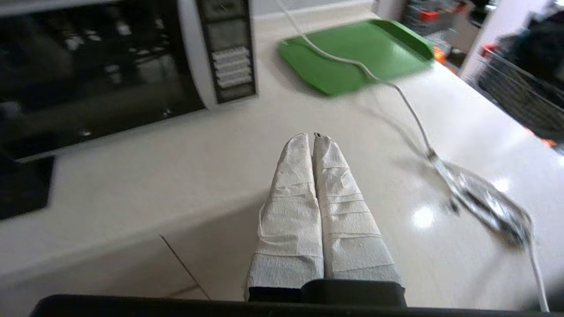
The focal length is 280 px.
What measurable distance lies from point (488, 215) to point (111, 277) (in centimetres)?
63.8

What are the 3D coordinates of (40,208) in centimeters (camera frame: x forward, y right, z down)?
(49.5, -42.8, 8.4)

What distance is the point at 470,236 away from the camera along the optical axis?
0.465 m

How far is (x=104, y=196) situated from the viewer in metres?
0.511

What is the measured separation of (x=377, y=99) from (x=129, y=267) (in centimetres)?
61.0

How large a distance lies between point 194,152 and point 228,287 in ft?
0.874

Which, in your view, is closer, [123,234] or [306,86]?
[123,234]

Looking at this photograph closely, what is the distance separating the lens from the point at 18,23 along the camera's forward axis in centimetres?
37.6

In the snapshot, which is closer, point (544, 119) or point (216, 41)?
point (216, 41)

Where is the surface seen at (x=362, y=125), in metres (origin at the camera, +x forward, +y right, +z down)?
(0.623, 0.173, -0.076)

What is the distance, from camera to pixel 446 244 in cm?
46.0

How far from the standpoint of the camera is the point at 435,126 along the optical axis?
2.040 feet

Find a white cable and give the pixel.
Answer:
(387, 83)

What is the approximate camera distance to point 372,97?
67.7 cm

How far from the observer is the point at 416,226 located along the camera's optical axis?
0.480 m

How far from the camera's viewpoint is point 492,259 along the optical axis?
441 mm

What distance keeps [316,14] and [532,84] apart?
2.384 ft

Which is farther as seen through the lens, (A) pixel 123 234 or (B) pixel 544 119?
(B) pixel 544 119
